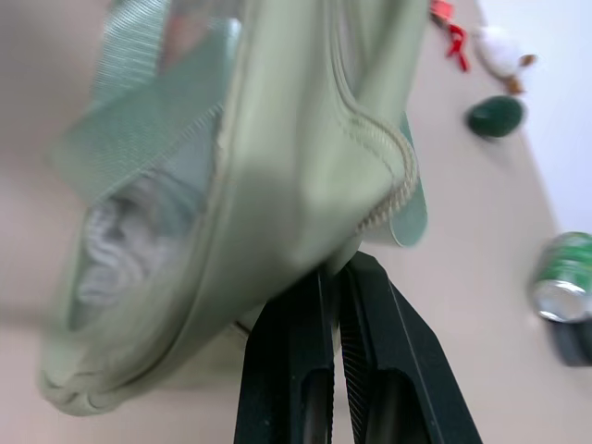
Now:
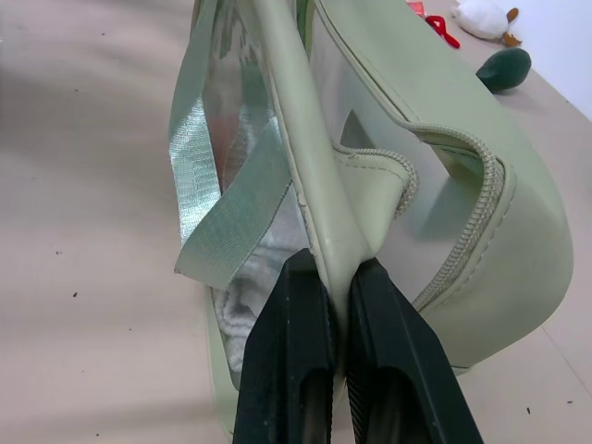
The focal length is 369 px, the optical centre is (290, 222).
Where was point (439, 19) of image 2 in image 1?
[461, 33]
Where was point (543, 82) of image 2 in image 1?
[526, 143]
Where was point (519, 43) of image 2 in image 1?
[522, 92]
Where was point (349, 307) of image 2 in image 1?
on the gripper
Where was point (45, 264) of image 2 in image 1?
out of view
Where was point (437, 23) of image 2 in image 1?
[457, 36]
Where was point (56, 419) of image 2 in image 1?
out of view
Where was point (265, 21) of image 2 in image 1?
out of view
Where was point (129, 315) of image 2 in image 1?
out of view
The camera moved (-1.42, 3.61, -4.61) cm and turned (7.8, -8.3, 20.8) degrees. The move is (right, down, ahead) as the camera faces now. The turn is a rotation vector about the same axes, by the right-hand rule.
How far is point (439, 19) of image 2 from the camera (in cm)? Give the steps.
Match in image 1: (461, 33)
Lens distortion: small
Without the rotation = (461, 33) rotated by (-7.8, 8.3, -20.8) degrees = (443, 26)
Shift in y = 26 - 19 = 7 px, too small to triangulate
Depth ≈ 57.6 cm
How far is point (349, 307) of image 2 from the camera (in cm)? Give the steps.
Match in image 1: it moves with the camera, so can't triangulate
Depth ≈ 7.3 cm
